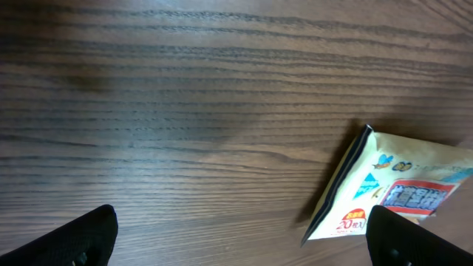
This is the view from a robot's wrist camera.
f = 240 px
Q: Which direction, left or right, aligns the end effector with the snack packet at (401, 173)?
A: right
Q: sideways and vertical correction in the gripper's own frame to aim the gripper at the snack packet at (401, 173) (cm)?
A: right: 17.0 cm; down: 7.2 cm
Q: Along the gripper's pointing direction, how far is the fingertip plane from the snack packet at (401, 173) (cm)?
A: 13.2 cm
